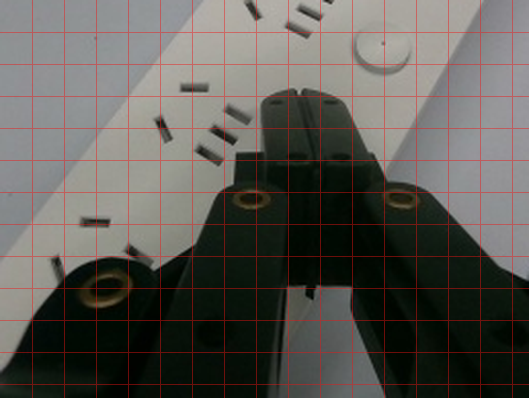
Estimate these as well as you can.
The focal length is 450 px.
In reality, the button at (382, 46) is 14 mm wide.
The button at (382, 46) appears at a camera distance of 117 mm.
